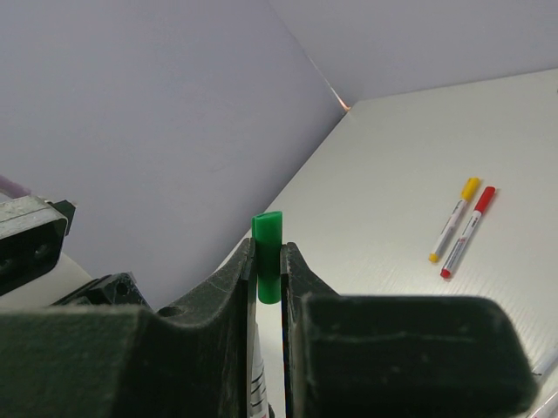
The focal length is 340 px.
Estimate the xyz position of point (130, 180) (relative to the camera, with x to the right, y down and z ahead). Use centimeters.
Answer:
(-32.1, -5.3, 70.5)

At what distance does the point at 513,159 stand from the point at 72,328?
21.56 inches

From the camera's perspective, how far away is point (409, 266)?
45.3 cm

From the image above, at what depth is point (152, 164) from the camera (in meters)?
0.723

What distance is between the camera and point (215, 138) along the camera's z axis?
787 millimetres

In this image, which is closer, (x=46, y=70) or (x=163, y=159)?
(x=46, y=70)

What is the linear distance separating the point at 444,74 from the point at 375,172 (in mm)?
247

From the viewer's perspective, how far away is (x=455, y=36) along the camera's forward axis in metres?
0.594

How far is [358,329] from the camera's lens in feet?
0.107

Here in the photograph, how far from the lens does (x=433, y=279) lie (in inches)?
16.43

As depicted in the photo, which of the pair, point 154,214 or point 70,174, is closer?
point 70,174

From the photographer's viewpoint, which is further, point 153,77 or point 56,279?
point 153,77

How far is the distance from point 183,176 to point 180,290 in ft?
0.869

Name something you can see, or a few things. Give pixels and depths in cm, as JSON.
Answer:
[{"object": "dark green cap", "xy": [268, 233], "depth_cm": 14.1}, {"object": "yellow pen", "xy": [454, 218], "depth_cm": 44.9}, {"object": "red pen", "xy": [468, 230], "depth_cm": 42.5}]

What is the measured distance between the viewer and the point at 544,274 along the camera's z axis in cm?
34.2

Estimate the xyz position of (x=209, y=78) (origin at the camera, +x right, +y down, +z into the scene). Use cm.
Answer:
(-16.9, -28.5, 76.0)

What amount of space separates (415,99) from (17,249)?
29.13 inches

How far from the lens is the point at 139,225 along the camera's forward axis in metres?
0.727
